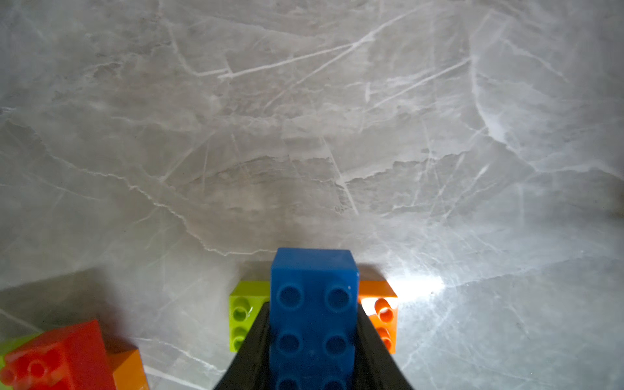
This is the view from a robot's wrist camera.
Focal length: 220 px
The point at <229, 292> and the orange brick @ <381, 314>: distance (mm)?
96mm.
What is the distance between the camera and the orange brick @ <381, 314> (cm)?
12.3cm.
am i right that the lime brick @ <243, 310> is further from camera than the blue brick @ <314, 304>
Yes.
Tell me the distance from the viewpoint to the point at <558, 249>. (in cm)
13.9cm.
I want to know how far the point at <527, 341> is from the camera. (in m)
0.143m.
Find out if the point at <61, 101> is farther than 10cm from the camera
Yes.
